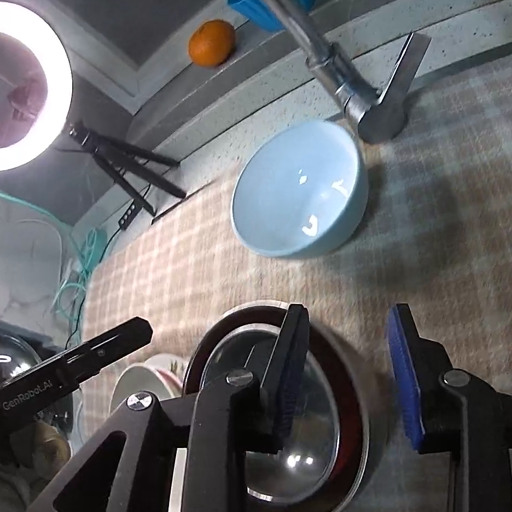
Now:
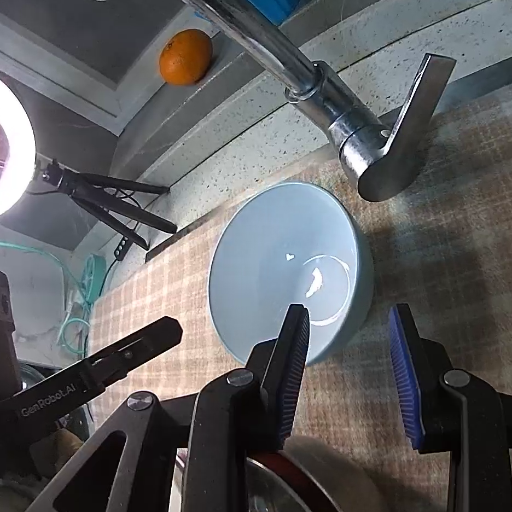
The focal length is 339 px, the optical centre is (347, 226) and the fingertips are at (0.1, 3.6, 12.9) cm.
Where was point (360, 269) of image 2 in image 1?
[358, 187]
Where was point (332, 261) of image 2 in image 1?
[336, 181]
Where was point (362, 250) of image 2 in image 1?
[361, 172]
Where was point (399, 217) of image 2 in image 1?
[387, 157]
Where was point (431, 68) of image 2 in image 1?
[414, 39]
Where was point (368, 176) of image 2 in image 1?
[366, 122]
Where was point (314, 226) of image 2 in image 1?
[324, 155]
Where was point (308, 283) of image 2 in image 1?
[315, 202]
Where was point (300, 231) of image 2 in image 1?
[312, 159]
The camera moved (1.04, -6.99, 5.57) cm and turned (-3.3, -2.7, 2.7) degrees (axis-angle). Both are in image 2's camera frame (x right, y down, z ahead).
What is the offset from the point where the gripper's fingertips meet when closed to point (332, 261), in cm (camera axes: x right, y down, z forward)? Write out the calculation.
Same point in image 1: (336, 181)
Lens distortion: small
Corrected for the turn = (336, 181) rotated by (3.3, 2.7, -2.7) degrees = (349, 161)
Shift in y = 161 - 261 = -100 px
Pixels from centre = 161 - 226 = -65 px
Depth = (focal length * move down - pixels from centre * move ahead) / shift = (339 * (-6.99) - (-65) * 5.57) / (-100) = (-2369.61 - (-362.05)) / (-100) = -2007.56 / (-100) = 20.1 cm
Right of the camera = (x - centre x) * depth / focal length = (332 - 347) * 20.1 / 339 = -0.9 cm
Down from the camera = (y - centre y) * depth / focal length = (261 - 226) * 20.1 / 339 = 2.1 cm
Offset = (right, down, depth) - fingertips = (-0.9, 2.1, 20.1) - (0.1, 3.6, 12.9) = (-1.0, -1.5, 7.2) cm
If I closed now, would that point be between the fingertips? no
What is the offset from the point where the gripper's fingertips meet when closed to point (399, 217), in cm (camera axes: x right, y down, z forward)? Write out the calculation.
Same point in image 1: (387, 157)
Lens distortion: small
Corrected for the turn = (387, 157) rotated by (3.3, 2.7, -2.7) degrees = (400, 134)
Shift in y = 134 - 217 = -83 px
Pixels from centre = 134 - 226 = -92 px
Depth = (focal length * move down - pixels from centre * move ahead) / shift = (339 * (-6.99) - (-92) * 5.57) / (-83) = (-2369.61 - (-512.44)) / (-83) = -1857.17 / (-83) = 22.4 cm
Right of the camera = (x - centre x) * depth / focal length = (399 - 347) * 22.4 / 339 = 3.4 cm
Down from the camera = (y - centre y) * depth / focal length = (217 - 226) * 22.4 / 339 = -0.6 cm
Offset = (right, down, depth) - fingertips = (3.4, -0.6, 22.4) - (0.1, 3.6, 12.9) = (3.3, -4.2, 9.5) cm
If I closed now, would that point be between the fingertips? no
